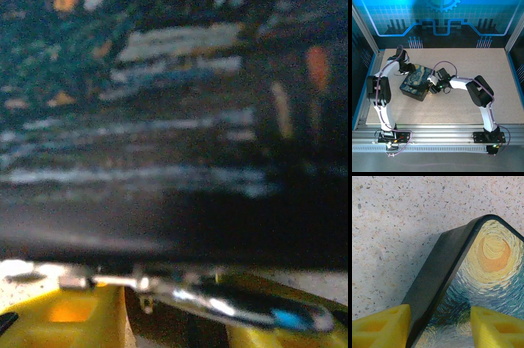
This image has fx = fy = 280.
Input: What's the camera depth reading for pixel <2, 289>? Use mm.
Output: 116
Input: What's the camera depth reading for pixel <337, 278>? Use mm.
Output: 91
Input: What's the camera depth reading for pixel <248, 281>? Use mm.
Output: 78
